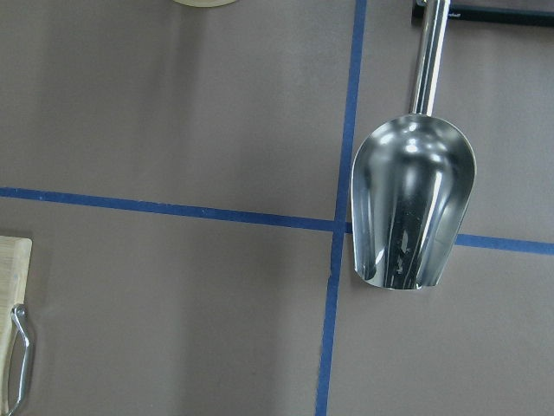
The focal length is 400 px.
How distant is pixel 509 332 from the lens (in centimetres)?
34.4

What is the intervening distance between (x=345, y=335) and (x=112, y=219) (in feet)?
0.795

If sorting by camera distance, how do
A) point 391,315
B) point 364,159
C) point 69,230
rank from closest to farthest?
point 364,159 < point 391,315 < point 69,230

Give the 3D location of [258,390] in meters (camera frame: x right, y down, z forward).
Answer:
(-0.018, 0.164, 0.357)

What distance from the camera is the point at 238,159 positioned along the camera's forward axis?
37.7cm

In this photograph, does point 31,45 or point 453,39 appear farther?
point 31,45

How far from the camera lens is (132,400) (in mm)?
365

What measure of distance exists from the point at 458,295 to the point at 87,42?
42.7 cm

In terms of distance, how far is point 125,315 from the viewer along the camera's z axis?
373 mm

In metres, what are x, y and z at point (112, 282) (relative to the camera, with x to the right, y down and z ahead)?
(-0.155, 0.071, 0.376)

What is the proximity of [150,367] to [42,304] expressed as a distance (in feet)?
0.394

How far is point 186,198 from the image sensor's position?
37.8 cm

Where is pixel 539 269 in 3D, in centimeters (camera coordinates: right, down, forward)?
(22.7, 5.5, 34.7)

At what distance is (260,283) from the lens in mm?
365

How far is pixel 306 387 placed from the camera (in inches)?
13.94

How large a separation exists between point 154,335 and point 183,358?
34 mm

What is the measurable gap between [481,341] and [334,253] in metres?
0.147

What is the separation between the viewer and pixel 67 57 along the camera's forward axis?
0.400 m

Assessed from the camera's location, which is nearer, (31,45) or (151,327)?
(151,327)

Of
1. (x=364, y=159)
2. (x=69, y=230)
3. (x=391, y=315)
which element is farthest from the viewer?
(x=69, y=230)

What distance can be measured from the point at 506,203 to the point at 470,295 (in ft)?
0.289

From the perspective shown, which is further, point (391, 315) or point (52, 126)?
point (52, 126)

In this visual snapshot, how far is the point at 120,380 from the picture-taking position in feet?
1.207
